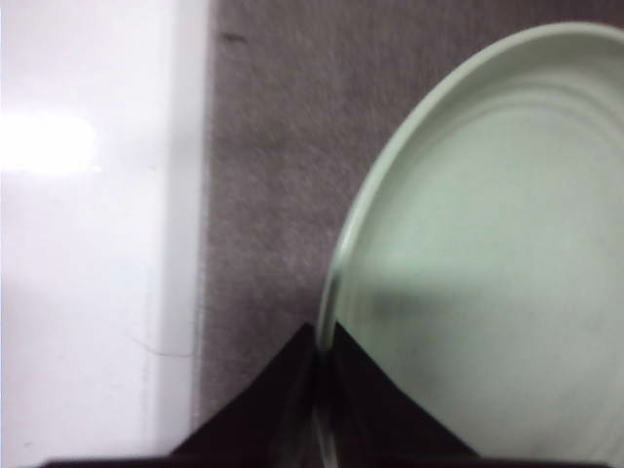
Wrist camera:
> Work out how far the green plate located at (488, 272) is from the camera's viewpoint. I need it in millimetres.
About 155 mm.
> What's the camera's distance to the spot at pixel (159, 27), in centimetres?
About 17.0 cm.
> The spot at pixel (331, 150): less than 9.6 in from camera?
Yep.
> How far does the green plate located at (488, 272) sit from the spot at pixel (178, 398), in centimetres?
About 12.4 cm.
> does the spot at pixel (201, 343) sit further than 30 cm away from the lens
Nope.
